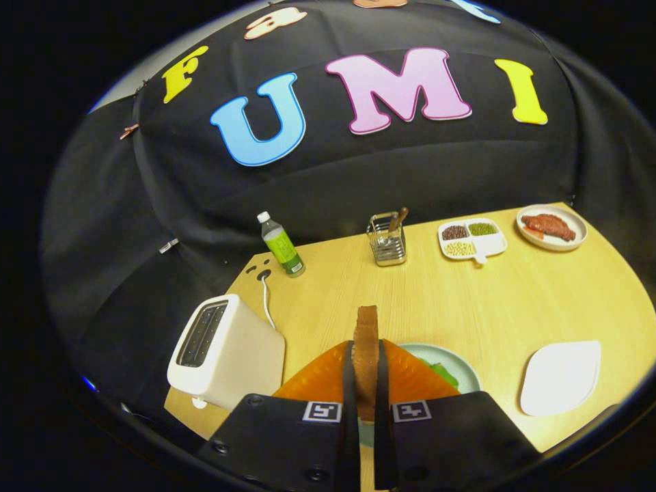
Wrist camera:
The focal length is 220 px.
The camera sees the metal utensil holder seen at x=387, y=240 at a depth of 479 millimeters.
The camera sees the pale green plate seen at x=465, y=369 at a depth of 212 millimeters.
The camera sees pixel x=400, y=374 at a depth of 87 millimeters.
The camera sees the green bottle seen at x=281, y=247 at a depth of 574 millimeters.
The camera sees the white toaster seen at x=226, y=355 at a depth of 233 millimeters.
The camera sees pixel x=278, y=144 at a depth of 593 millimeters.
